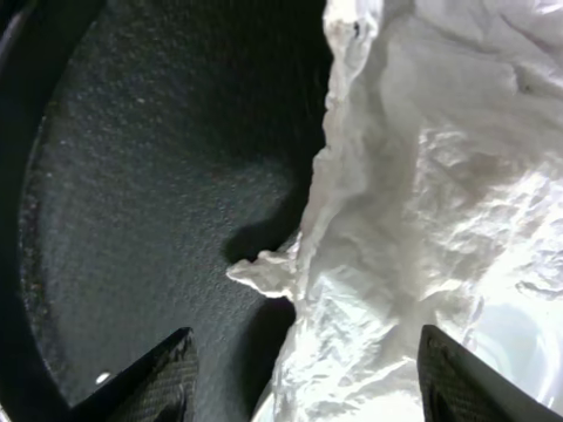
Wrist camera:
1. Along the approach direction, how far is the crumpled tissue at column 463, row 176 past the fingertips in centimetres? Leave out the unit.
1.0
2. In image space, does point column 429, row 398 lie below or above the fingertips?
below
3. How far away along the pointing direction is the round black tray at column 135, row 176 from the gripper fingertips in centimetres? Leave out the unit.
5.0
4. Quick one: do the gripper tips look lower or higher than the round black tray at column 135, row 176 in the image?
lower
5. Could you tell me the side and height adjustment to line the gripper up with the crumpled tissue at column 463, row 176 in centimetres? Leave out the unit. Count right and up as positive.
[3.5, 4.2]
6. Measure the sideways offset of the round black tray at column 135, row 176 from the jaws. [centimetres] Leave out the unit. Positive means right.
-5.8
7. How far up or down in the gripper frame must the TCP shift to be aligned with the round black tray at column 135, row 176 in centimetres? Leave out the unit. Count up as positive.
2.7
